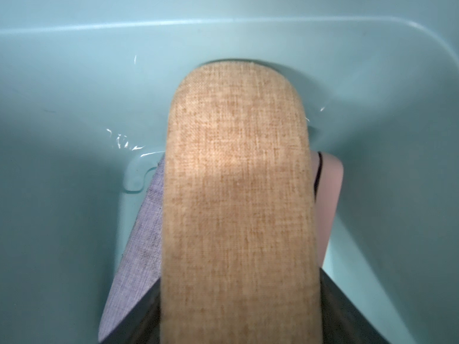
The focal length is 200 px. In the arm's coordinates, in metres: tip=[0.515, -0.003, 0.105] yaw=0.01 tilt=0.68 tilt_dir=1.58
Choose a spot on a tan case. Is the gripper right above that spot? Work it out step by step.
Tan case: at (238, 179)
Spot straight below the gripper: (245, 279)
Error right in the image: about -0.003 m
Error up in the image: about 0.040 m
Image right, in the arm's axes = (cos(yaw), sin(yaw)) = (cos(0.01), sin(0.01)) = (1.000, 0.010)
Image up, in the arm's axes = (-sin(yaw), cos(yaw)) = (-0.010, 1.000)
Move = error right * image right + error up * image up = -0.003 * (1.000, 0.010) + 0.040 * (-0.010, 1.000) = (-0.003, 0.040) m
Goal = tip + move = (0.515, -0.003) + (-0.003, 0.040) = (0.512, 0.037) m
Distance to move = sqrt((-0.003)^2 + 0.040^2) = 0.040 m
Lined up (within 0.02 m)? 0.040 >= 0.02, so no
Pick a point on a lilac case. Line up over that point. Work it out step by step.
Lilac case: at (146, 222)
Spot straight below the gripper: (245, 279)
Error right in the image: about -0.071 m
Error up in the image: about 0.022 m
Image right, in the arm's axes = (cos(yaw), sin(yaw)) = (cos(0.01), sin(0.01)) = (1.000, 0.010)
Image up, in the arm's axes = (-sin(yaw), cos(yaw)) = (-0.010, 1.000)
Move = error right * image right + error up * image up = -0.071 * (1.000, 0.010) + 0.022 * (-0.010, 1.000) = (-0.071, 0.021) m
Goal = tip + move = (0.515, -0.003) + (-0.071, 0.021) = (0.444, 0.018) m
Distance to move = sqrt((-0.071)^2 + 0.021^2) = 0.074 m
Lined up before moving (within 0.02 m)? 0.074 >= 0.02, so no
